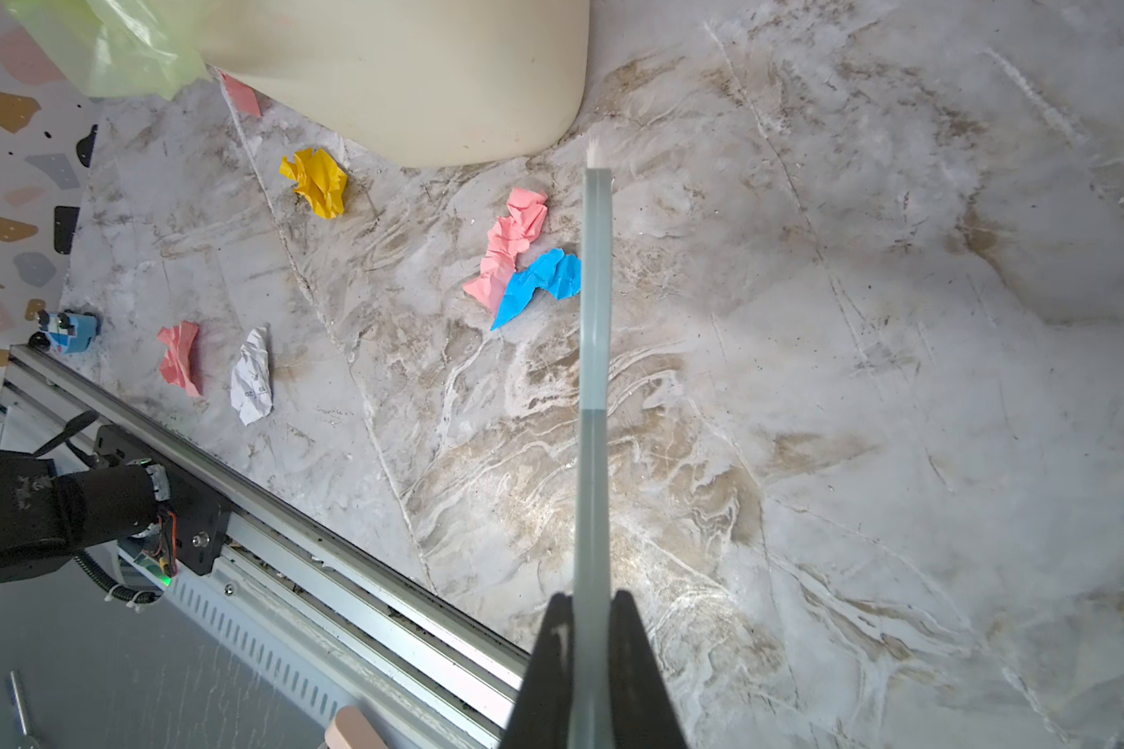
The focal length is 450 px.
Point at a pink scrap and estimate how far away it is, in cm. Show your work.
Location: (517, 229)
Edges: (477, 300), (536, 192)
Size in pixels = √((536 − 477)² + (300 − 192)²) = 123 px
Real size ≈ 8.3 cm
Distance from the camera = focal length × real size / size in pixels = 450 × 8.3 / 123 = 30.4 cm
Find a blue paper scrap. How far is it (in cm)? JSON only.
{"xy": [553, 273], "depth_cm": 31.1}
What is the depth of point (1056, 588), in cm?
23.1
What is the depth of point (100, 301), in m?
0.498
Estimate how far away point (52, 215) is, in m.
0.549
